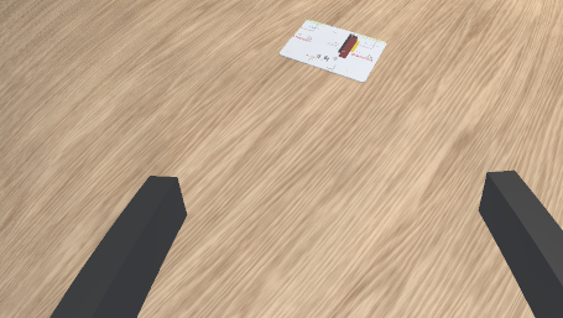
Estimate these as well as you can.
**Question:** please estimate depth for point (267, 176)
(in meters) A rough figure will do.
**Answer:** roughly 0.26 meters

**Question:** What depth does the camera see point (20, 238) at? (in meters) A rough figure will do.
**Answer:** roughly 0.27 meters

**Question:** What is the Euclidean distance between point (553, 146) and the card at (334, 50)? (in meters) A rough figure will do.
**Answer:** roughly 0.21 meters

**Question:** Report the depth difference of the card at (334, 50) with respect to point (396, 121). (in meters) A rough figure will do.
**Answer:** roughly 0.05 meters

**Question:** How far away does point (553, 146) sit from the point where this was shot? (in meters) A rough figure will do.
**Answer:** roughly 0.23 meters

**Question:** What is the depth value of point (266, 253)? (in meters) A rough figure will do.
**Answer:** roughly 0.23 meters

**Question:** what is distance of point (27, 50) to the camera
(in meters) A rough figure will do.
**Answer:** roughly 0.42 meters

